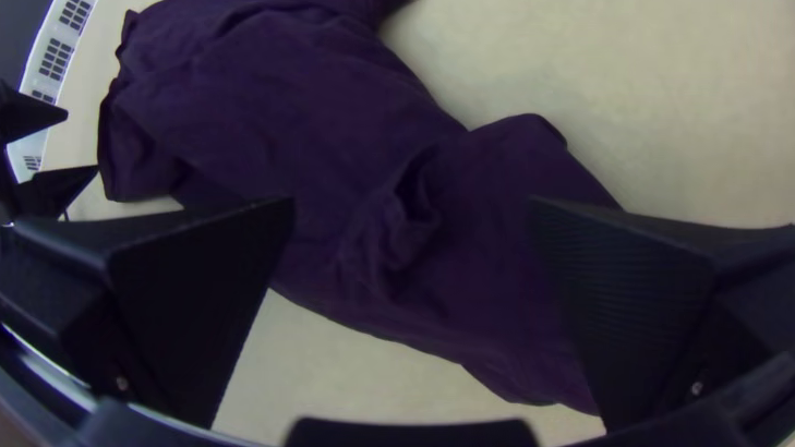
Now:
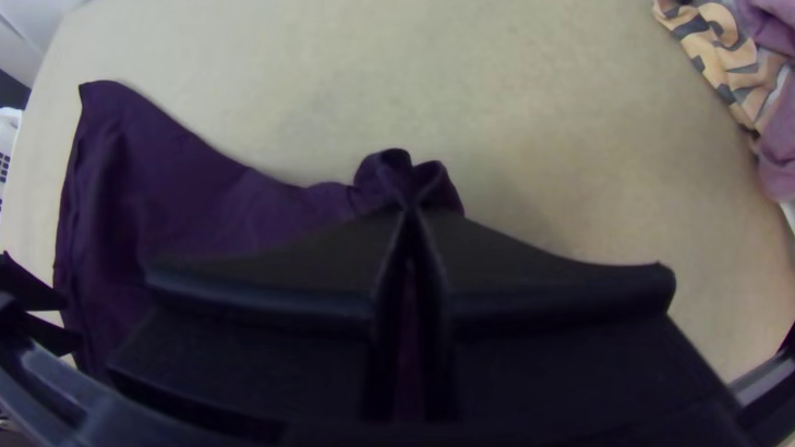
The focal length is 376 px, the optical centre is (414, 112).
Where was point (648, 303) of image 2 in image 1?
on the gripper
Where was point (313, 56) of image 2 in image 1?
out of view
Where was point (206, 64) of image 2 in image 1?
out of view
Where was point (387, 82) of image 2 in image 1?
out of view
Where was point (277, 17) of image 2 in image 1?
out of view
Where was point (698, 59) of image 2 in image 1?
out of view
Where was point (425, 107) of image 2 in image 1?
out of view
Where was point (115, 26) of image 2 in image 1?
out of view
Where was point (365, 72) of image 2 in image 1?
out of view
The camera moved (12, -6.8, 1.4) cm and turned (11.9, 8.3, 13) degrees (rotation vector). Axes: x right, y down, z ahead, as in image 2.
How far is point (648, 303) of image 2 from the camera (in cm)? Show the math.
Same point in image 1: it moves with the camera, so can't triangulate
Depth by eye ≈ 3.7 cm
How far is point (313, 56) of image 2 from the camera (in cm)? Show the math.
Same point in image 1: out of view, so can't triangulate
Depth by eye ≈ 28.3 cm
